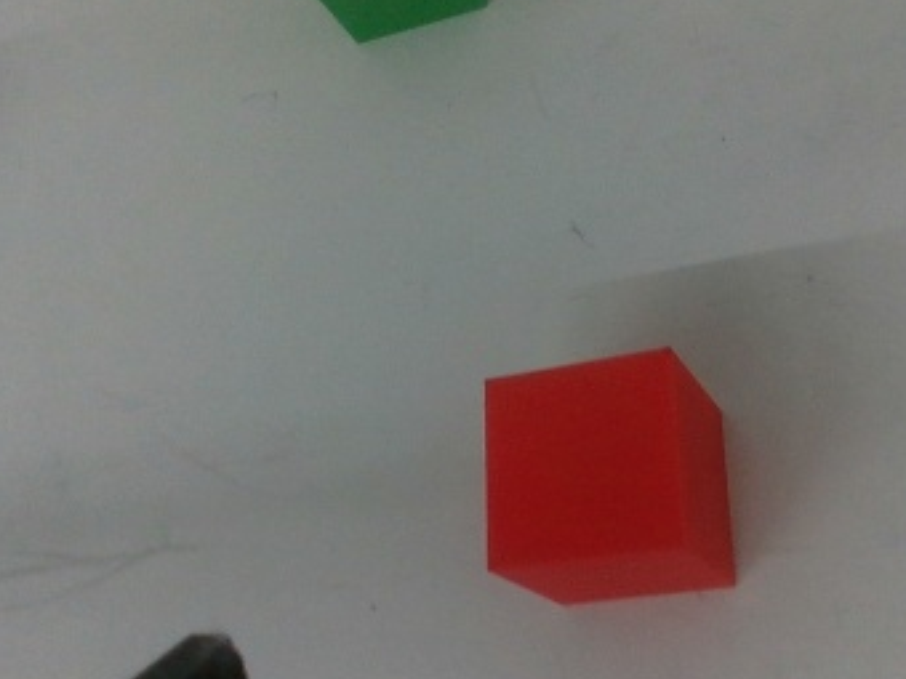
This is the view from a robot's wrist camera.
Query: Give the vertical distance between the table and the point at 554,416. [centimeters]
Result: 6.1
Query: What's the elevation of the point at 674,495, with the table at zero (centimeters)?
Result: 5.9
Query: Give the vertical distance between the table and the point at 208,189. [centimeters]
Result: 0.0
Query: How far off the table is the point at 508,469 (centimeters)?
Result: 6.1
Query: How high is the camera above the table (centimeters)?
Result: 30.7
